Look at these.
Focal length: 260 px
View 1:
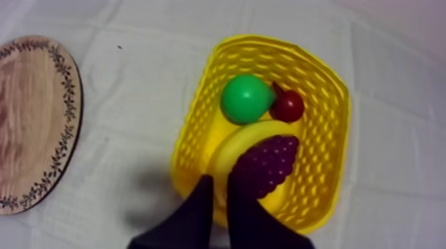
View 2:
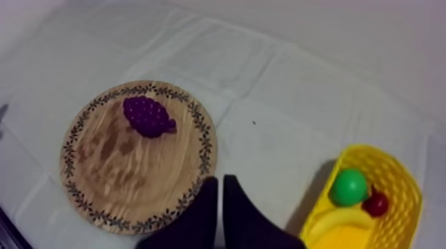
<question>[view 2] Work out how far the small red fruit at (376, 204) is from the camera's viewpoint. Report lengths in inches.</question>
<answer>15.0 inches</answer>
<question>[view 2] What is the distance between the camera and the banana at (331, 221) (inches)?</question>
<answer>14.6 inches</answer>
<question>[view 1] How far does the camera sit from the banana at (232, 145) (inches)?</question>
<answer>12.6 inches</answer>
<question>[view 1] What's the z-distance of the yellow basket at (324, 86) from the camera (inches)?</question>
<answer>12.7 inches</answer>
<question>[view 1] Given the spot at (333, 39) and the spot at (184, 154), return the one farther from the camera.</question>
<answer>The spot at (333, 39)</answer>
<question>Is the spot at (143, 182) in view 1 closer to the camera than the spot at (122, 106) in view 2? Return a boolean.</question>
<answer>True</answer>
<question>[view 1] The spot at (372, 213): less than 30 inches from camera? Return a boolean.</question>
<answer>True</answer>
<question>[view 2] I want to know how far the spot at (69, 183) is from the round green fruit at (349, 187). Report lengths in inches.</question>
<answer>19.0 inches</answer>
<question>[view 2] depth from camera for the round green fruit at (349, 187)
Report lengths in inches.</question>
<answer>14.9 inches</answer>
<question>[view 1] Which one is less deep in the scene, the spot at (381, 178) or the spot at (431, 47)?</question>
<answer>The spot at (381, 178)</answer>
